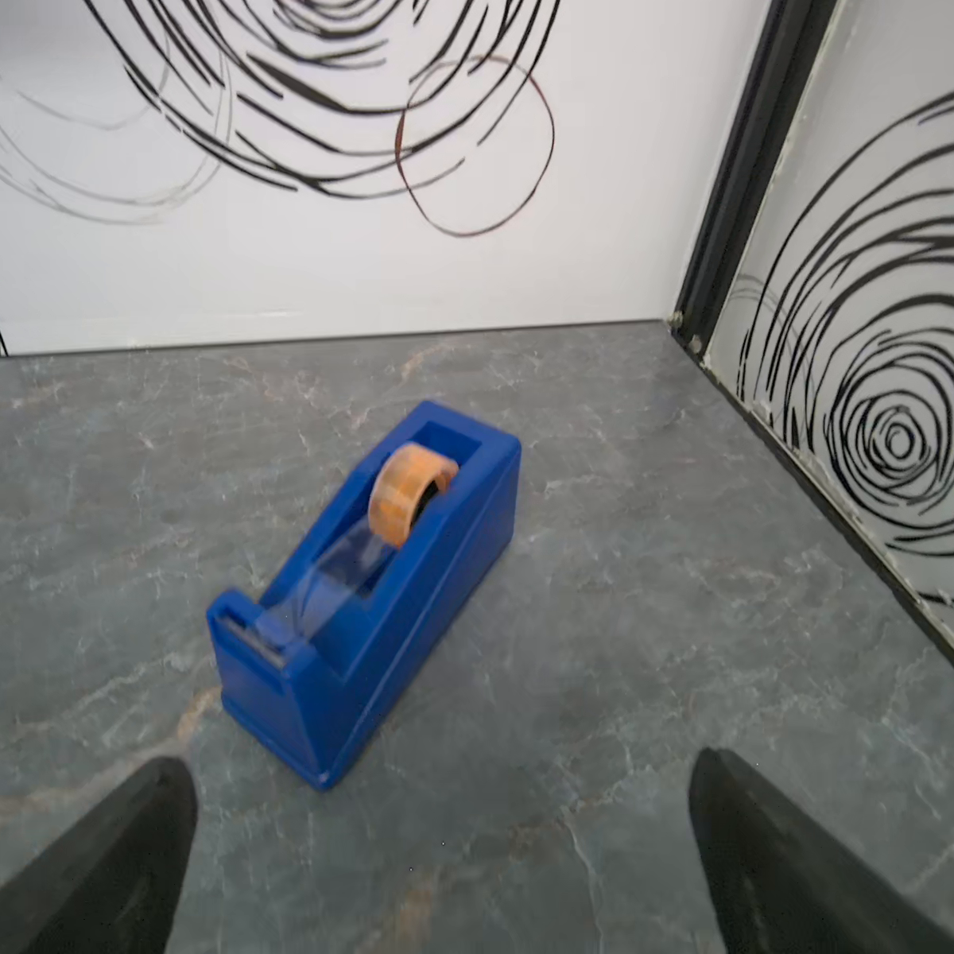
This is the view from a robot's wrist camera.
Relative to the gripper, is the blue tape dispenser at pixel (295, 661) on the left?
yes
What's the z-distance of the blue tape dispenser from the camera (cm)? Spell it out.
seventeen centimetres
